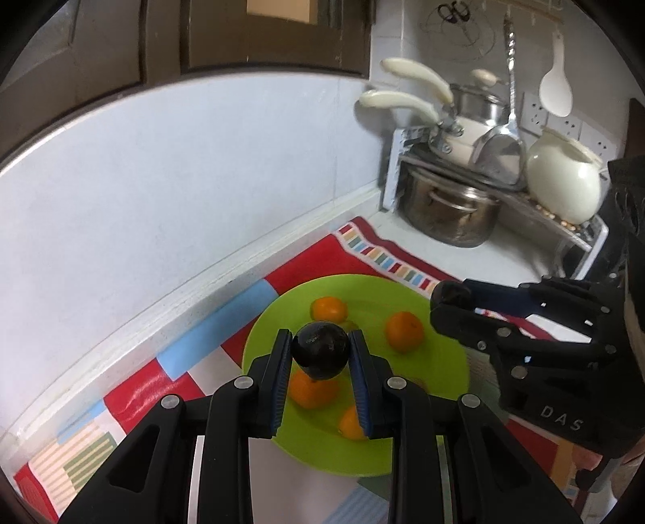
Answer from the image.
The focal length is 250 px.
**Depth estimate for point (x=307, y=262), please.**
~32.2 centimeters.

**Checking: how far is point (x=357, y=86) from point (x=319, y=196)?**
~17.3 centimeters.

**Roughly how far is point (x=214, y=153) from point (x=375, y=386) in the actual scene?**
~21.4 centimeters.

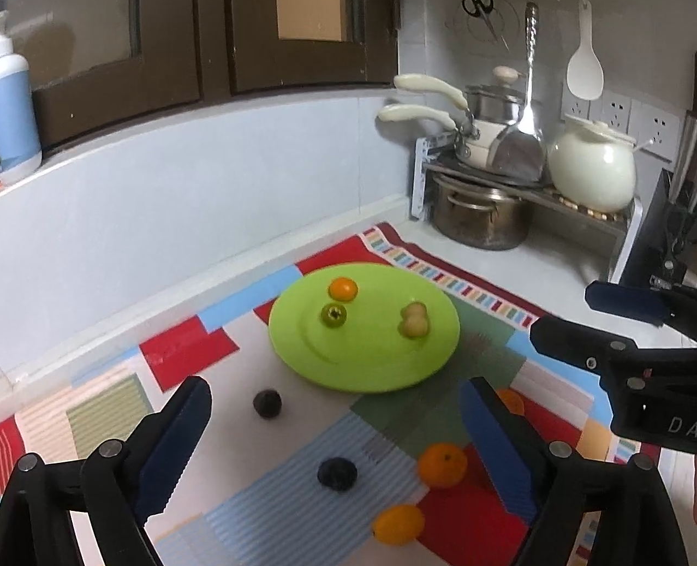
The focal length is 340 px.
**Depth estimate for point (x=471, y=472), please.**
~24.2 centimeters.

**Checking: how far is point (x=471, y=472) from point (x=579, y=243)?**
~57.2 centimeters.

**Roughly how far is point (x=418, y=69) from point (x=203, y=53) in the actual scene?**
~40.2 centimeters.

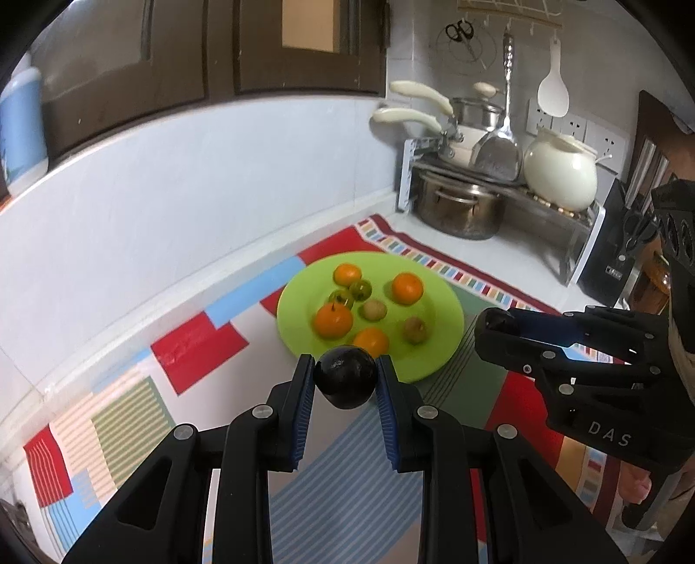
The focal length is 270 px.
**Depth estimate for point (x=182, y=124), please.**
~19.3 centimeters.

**Checking: how far is point (x=182, y=124) from point (x=545, y=159)?**
~51.0 centimeters.

**Roughly how far is point (x=306, y=458) from point (x=233, y=390) in the actual scene?**
~10.2 centimeters.

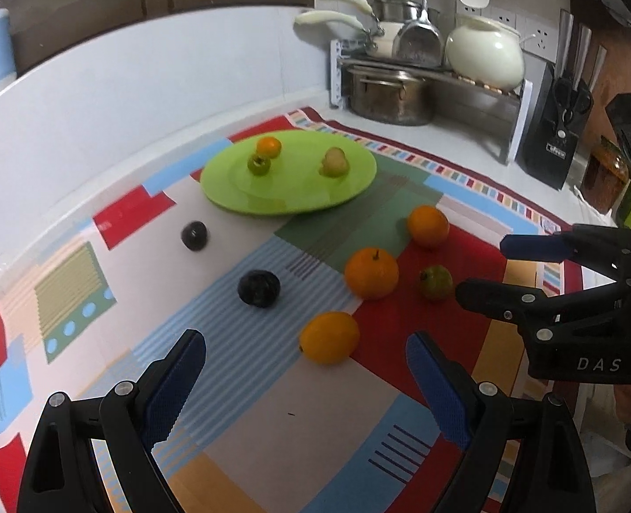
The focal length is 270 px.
**Depth estimate for point (x=376, y=429), please.**
~13.7 centimeters.

**Checking: how far is point (x=482, y=336) from point (x=411, y=435)?**
~9.6 centimeters.

**Roughly how far is point (x=239, y=376) from point (x=376, y=429) in the actual scene?**
~9.4 centimeters.

